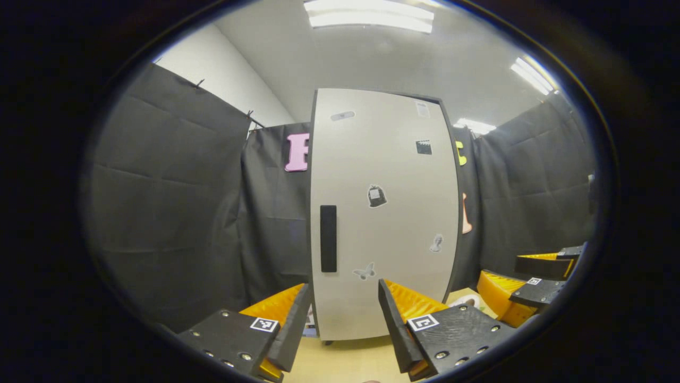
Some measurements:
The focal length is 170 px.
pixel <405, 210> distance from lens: 364 mm
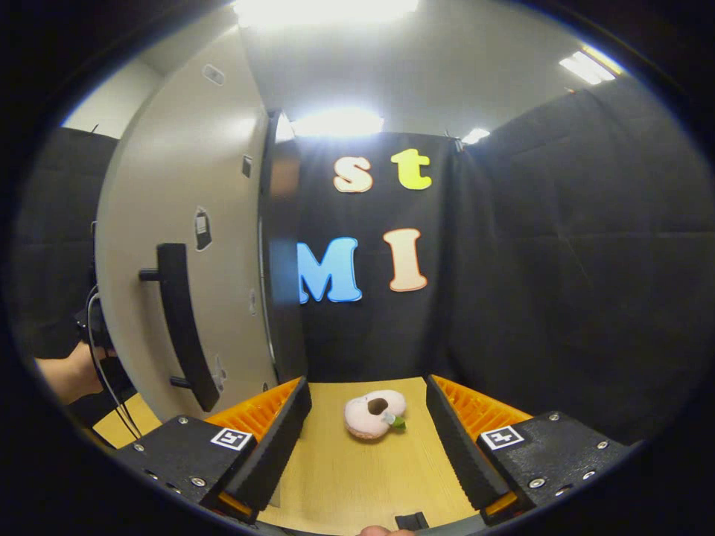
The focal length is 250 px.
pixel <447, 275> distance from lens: 980 mm
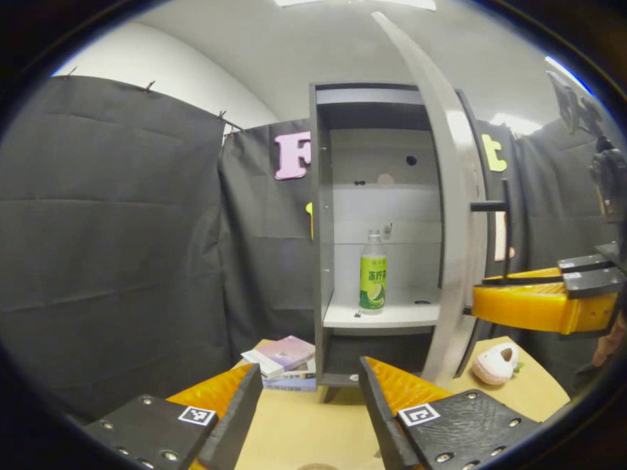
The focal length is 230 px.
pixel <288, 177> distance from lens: 1149 mm
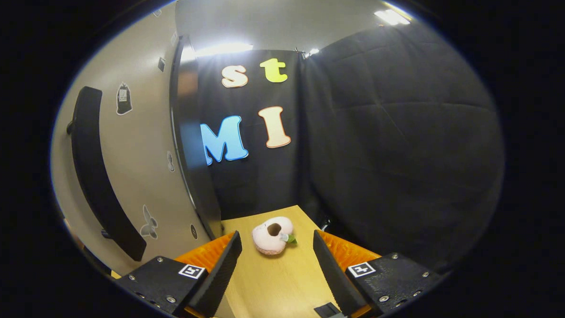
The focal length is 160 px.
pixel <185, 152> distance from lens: 335 mm
